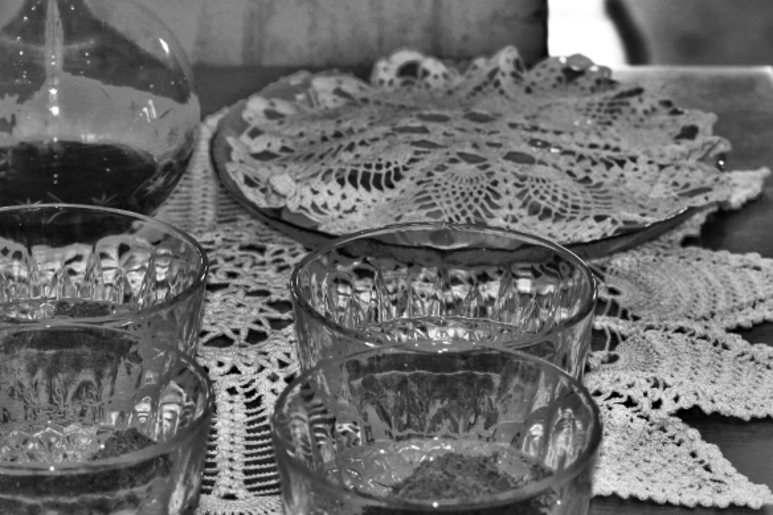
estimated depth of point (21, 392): 895 millimeters
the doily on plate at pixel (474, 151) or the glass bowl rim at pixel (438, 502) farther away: the doily on plate
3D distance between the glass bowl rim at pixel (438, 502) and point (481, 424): 122 millimeters
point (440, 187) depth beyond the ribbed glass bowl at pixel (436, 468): 306 millimeters
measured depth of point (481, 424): 880 millimeters
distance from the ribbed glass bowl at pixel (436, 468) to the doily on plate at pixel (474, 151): 383 millimeters
